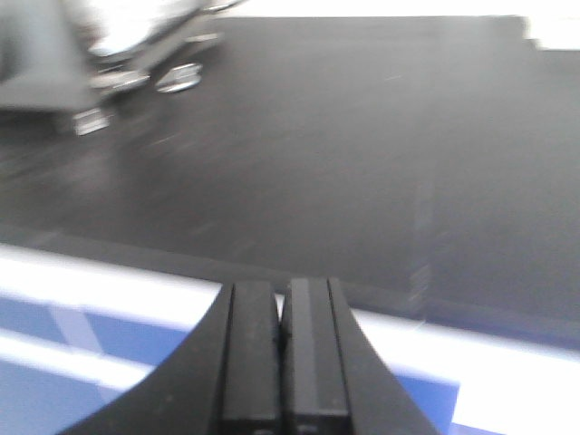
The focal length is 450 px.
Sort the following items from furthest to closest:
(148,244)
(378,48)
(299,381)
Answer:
(378,48) > (148,244) > (299,381)

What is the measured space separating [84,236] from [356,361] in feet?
1.14

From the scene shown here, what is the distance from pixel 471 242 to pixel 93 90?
1.385ft

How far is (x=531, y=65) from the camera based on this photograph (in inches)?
23.49

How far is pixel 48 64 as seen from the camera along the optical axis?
493mm

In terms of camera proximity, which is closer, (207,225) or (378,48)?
(207,225)

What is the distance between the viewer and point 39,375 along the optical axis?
0.55 metres

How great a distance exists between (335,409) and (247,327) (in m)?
0.03

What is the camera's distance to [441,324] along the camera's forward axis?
274mm

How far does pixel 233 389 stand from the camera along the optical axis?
7.8 centimetres

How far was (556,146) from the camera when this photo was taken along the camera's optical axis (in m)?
0.43

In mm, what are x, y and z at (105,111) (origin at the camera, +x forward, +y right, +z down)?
(541, -209, -102)

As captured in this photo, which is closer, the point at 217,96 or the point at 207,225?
the point at 207,225

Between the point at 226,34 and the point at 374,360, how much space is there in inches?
32.20

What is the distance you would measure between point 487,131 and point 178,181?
0.31 meters

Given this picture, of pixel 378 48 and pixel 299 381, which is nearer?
pixel 299 381

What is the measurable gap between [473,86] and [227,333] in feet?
1.81

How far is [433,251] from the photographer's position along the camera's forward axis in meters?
0.32

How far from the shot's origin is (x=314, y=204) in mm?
381

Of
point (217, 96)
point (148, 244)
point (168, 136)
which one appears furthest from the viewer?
point (217, 96)

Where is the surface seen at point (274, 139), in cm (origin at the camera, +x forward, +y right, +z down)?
(48.2, -0.6, -6.2)

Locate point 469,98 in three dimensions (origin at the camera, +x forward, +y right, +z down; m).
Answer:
(0.528, 0.223, -0.116)

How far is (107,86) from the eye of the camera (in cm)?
51.5
